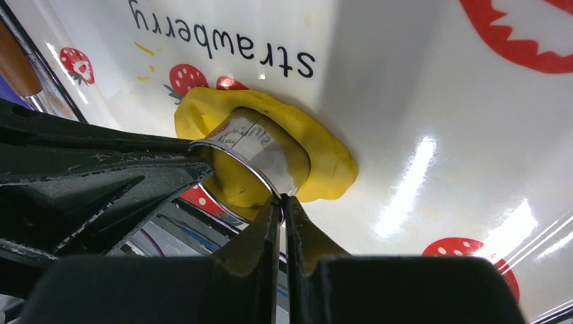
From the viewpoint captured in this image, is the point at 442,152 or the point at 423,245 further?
the point at 423,245

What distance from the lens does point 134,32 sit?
0.558ft

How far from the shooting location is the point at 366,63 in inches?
4.32

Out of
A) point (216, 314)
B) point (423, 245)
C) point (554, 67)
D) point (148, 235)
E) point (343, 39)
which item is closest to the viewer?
point (216, 314)

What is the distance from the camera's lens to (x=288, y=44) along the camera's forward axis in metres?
0.122

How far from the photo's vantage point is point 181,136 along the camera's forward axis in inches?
7.99

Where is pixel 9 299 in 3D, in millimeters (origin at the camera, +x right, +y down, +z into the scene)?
(-117, 58, 128)

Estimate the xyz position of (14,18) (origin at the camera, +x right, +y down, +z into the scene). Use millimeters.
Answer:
(-219, -116, 244)

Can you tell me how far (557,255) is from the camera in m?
0.121

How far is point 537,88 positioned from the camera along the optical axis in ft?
0.286

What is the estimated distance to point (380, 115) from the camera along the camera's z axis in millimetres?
122

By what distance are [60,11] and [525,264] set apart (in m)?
0.296

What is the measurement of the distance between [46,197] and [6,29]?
0.235m

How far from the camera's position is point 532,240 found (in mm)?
123

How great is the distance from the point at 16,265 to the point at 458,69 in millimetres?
196

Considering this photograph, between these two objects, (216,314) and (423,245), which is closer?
(216,314)

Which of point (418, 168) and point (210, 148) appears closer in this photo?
point (418, 168)

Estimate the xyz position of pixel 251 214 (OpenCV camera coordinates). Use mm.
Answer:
(-20, 30, 173)

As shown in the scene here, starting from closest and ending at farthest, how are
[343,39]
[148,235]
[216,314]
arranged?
[216,314], [343,39], [148,235]

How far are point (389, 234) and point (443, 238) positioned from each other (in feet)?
0.095

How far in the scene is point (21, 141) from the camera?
0.397 ft

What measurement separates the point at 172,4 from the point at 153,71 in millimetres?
57

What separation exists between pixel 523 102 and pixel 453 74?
0.021m
